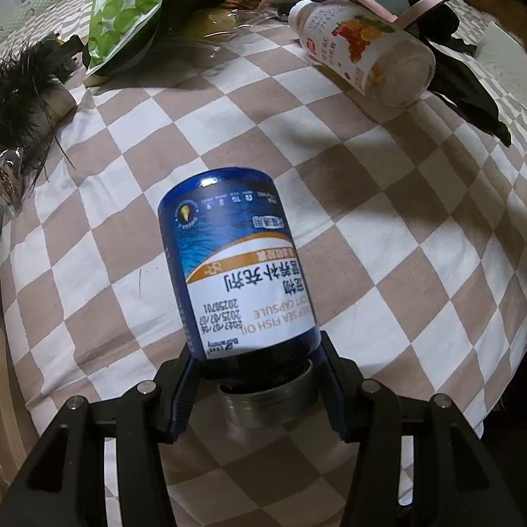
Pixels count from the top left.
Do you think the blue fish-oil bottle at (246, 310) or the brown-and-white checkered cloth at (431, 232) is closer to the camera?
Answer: blue fish-oil bottle
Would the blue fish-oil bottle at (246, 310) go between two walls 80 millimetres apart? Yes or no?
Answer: yes
